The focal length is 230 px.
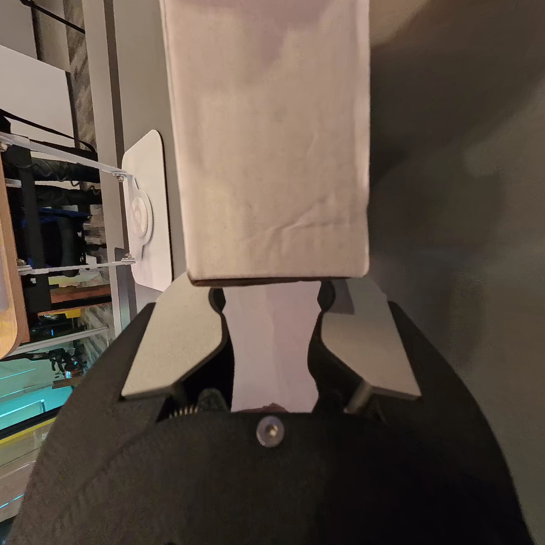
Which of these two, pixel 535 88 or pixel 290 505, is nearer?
pixel 290 505

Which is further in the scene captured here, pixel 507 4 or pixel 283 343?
pixel 283 343

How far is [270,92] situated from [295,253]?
0.142 ft

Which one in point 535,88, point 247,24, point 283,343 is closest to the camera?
point 247,24

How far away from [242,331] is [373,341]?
17.8 cm

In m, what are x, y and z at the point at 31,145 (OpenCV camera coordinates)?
(-0.277, -0.146, 0.262)

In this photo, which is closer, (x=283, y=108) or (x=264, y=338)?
(x=283, y=108)

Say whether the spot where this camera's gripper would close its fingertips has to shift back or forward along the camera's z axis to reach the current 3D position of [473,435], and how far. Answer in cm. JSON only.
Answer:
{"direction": "back", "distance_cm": 9.1}

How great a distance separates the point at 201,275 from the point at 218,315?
21 millimetres

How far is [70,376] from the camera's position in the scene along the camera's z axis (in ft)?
16.385

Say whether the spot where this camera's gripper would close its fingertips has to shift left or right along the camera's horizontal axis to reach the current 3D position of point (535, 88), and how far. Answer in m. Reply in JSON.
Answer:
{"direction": "right", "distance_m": 0.105}

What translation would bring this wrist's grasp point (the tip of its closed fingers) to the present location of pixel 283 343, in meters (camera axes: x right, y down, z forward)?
(0.009, 0.072, 0.056)

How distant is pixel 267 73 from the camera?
0.061 meters

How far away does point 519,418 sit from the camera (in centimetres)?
10.5

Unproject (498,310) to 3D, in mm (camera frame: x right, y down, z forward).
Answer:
(104, 18, 106)

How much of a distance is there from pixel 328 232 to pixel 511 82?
11.2cm

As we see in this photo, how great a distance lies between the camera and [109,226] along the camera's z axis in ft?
1.699

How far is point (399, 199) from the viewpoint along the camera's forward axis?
128 mm

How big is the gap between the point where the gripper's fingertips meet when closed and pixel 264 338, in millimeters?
102

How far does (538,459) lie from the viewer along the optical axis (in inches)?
4.02

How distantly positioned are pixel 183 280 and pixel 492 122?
0.501ft

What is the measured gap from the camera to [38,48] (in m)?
3.761

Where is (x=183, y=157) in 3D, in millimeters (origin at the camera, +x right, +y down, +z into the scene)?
(-25, -32, 63)

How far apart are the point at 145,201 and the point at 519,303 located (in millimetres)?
406

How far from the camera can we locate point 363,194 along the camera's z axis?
0.215 feet

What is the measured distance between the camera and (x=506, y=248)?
4.01 inches

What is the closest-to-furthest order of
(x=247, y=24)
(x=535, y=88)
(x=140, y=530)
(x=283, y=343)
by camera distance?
(x=140, y=530), (x=247, y=24), (x=535, y=88), (x=283, y=343)
